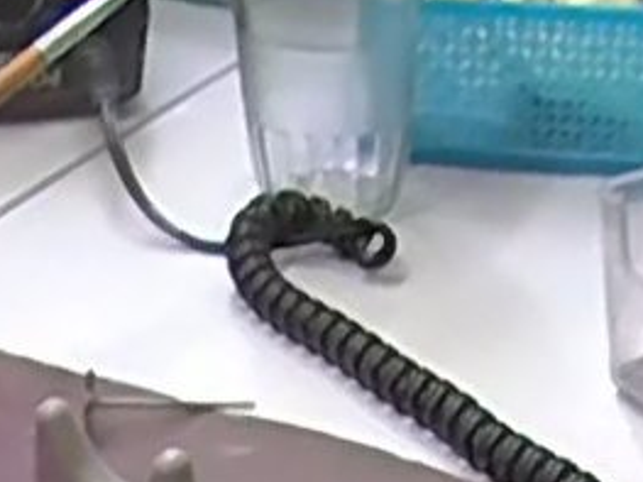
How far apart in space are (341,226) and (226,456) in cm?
12.4

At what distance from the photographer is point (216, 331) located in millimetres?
485

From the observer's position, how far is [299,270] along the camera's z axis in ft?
1.69

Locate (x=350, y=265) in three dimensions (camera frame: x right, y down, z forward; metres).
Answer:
(0.009, 0.008, 0.513)

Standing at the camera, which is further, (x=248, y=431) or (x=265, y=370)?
(x=265, y=370)

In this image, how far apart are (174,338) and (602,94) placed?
182mm

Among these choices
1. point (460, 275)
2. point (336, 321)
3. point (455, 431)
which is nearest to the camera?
point (455, 431)

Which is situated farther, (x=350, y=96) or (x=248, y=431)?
(x=350, y=96)

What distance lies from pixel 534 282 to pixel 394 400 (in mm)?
84

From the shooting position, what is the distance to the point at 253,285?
0.49m

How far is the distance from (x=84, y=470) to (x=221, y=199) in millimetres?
212

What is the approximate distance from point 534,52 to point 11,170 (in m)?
0.21

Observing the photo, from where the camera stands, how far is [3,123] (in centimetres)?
62.5

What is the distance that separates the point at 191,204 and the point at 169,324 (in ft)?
0.31

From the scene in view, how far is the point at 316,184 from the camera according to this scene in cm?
52.1

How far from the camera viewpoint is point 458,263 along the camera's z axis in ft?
1.70

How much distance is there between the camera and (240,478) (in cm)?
40.6

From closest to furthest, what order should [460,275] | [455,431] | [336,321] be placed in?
[455,431] → [336,321] → [460,275]

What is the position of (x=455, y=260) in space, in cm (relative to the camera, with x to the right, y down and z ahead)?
(4.4, 0.6, 52.0)

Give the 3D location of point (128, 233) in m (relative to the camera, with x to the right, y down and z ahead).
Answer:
(-0.065, -0.002, 0.542)

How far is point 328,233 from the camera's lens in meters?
0.51

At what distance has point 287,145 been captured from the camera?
1.708ft
